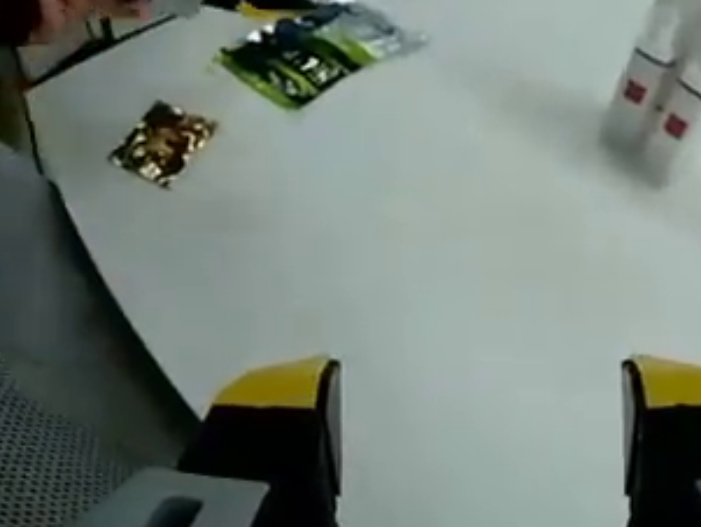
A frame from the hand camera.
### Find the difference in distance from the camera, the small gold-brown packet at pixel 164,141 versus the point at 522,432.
10.6 cm

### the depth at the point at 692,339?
22.9 cm

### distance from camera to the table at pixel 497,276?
26.0 cm

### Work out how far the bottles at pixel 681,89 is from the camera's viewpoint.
24.2 cm

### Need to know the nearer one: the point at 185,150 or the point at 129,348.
the point at 129,348

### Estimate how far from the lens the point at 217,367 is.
23.2 cm

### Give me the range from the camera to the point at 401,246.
27.2 cm

